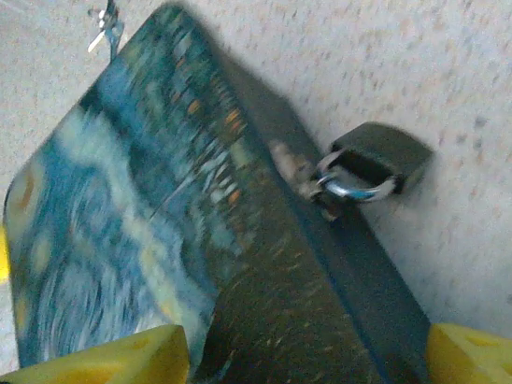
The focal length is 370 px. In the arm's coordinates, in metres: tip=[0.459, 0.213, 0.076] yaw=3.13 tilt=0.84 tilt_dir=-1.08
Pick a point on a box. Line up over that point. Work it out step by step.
Box: at (280, 334)
Spot straight below the gripper: (305, 343)
Offset right in the picture ≈ 0.000 m
Offset up in the picture ≈ 0.003 m
Picture right, in the arm's axes = (cos(yaw), sin(yaw)) = (cos(3.13), sin(3.13)) = (-1.000, 0.012)
Picture up, in the arm's axes = (-sin(yaw), cos(yaw)) = (-0.012, -1.000)
Move = offset right · picture right + offset up · picture up = 0.000 · (-1.000, 0.012) + 0.003 · (-0.012, -1.000) = (0.000, -0.003) m
Goal = tip + move = (0.459, 0.213) + (0.000, -0.003) = (0.459, 0.210) m
Length of the move = √(0.000² + (-0.003)²) = 0.003 m
Already lined up (within 0.02 m)? 0.003 < 0.02, so yes
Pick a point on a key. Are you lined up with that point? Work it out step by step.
Key: at (105, 21)
Spot straight below the gripper: (305, 343)
Offset right in the picture ≈ -0.219 m
Offset up in the picture ≈ 0.238 m
Picture right, in the arm's axes = (cos(yaw), sin(yaw)) = (cos(3.13), sin(3.13)) = (-1.000, 0.012)
Picture up, in the arm's axes = (-sin(yaw), cos(yaw)) = (-0.012, -1.000)
Move = offset right · picture right + offset up · picture up = -0.219 · (-1.000, 0.012) + 0.238 · (-0.012, -1.000) = (0.216, -0.241) m
Goal = tip + move = (0.459, 0.213) + (0.216, -0.241) = (0.675, -0.028) m
Length of the move = √(0.216² + (-0.241)²) = 0.324 m
Lined up (within 0.02 m)? 0.324 ≥ 0.02, so no
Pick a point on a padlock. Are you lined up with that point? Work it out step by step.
Padlock: at (374, 163)
Spot straight below the gripper: (305, 343)
Offset right in the picture ≈ 0.012 m
Offset up in the picture ≈ 0.055 m
Picture right, in the arm's axes = (cos(yaw), sin(yaw)) = (cos(3.13), sin(3.13)) = (-1.000, 0.012)
Picture up, in the arm's axes = (-sin(yaw), cos(yaw)) = (-0.012, -1.000)
Move = offset right · picture right + offset up · picture up = 0.012 · (-1.000, 0.012) + 0.055 · (-0.012, -1.000) = (-0.013, -0.055) m
Goal = tip + move = (0.459, 0.213) + (-0.013, -0.055) = (0.446, 0.158) m
Length of the move = √((-0.013)² + (-0.055)²) = 0.057 m
Lined up (within 0.02 m)? 0.057 ≥ 0.02, so no
